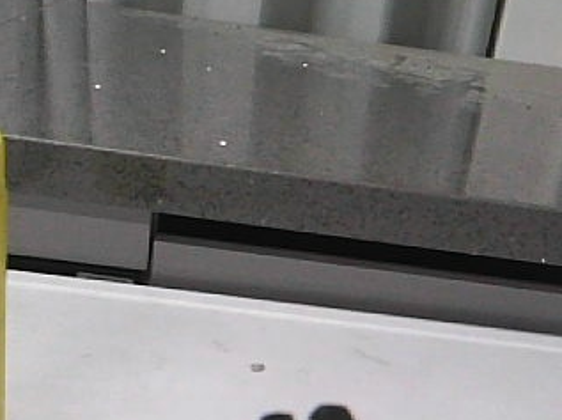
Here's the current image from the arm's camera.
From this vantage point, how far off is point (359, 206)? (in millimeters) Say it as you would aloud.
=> five hundred sixty-nine millimetres
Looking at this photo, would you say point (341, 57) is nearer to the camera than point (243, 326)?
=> nope
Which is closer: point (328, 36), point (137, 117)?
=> point (137, 117)
